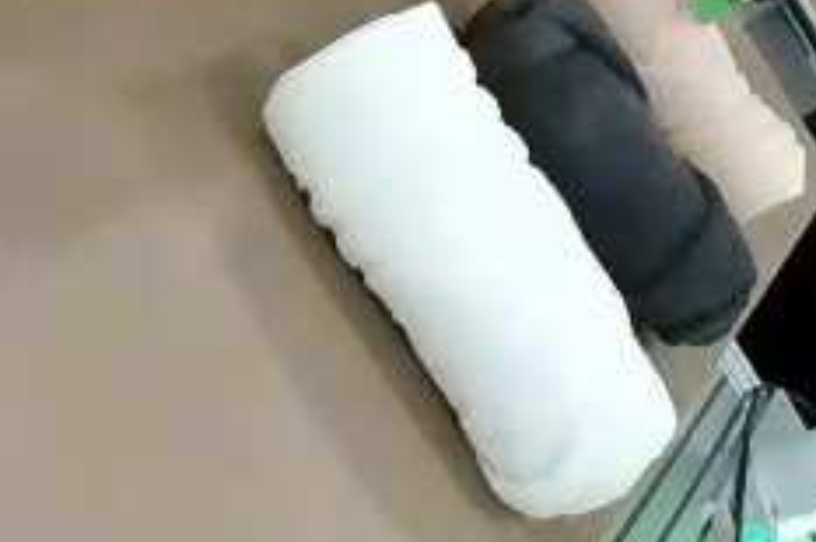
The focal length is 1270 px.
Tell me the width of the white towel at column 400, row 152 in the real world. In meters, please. 0.078
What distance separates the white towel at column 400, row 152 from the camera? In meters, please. 0.479
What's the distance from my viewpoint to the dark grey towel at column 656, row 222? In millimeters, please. 636
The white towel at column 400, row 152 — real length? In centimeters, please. 20.9
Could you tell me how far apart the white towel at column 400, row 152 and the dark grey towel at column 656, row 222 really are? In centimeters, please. 19.6
